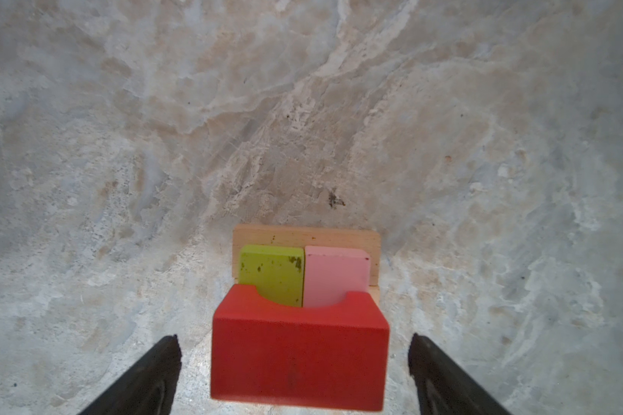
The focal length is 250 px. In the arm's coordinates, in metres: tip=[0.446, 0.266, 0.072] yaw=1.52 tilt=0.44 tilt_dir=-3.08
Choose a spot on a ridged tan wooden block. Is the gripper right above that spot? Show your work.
Ridged tan wooden block: at (277, 237)
Spot straight below the gripper: (290, 351)
Offset right in the picture ≈ -0.009 m
Offset up in the picture ≈ 0.034 m
Picture right, in the arm's axes = (cos(yaw), sin(yaw)) = (cos(1.52), sin(1.52)) = (0.051, 0.999)
Picture up, in the arm's axes = (-sin(yaw), cos(yaw)) = (-0.999, 0.051)
Move = offset right · picture right + offset up · picture up = -0.009 · (0.051, 0.999) + 0.034 · (-0.999, 0.051) = (-0.034, -0.007) m
Goal = tip + move = (0.446, 0.266) + (-0.034, -0.007) = (0.412, 0.259) m
Distance to move = √((-0.034)² + (-0.007)²) = 0.035 m
Lined up (within 0.02 m)? 0.035 ≥ 0.02, so no
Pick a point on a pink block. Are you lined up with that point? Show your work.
Pink block: at (337, 267)
Spot straight below the gripper: (290, 351)
Offset right in the picture ≈ 0.020 m
Offset up in the picture ≈ 0.024 m
Picture right, in the arm's axes = (cos(yaw), sin(yaw)) = (cos(1.52), sin(1.52)) = (0.051, 0.999)
Picture up, in the arm's axes = (-sin(yaw), cos(yaw)) = (-0.999, 0.051)
Move = offset right · picture right + offset up · picture up = 0.020 · (0.051, 0.999) + 0.024 · (-0.999, 0.051) = (-0.023, 0.021) m
Goal = tip + move = (0.446, 0.266) + (-0.023, 0.021) = (0.423, 0.287) m
Distance to move = √((-0.023)² + 0.021²) = 0.031 m
Lined up (within 0.02 m)? 0.031 ≥ 0.02, so no
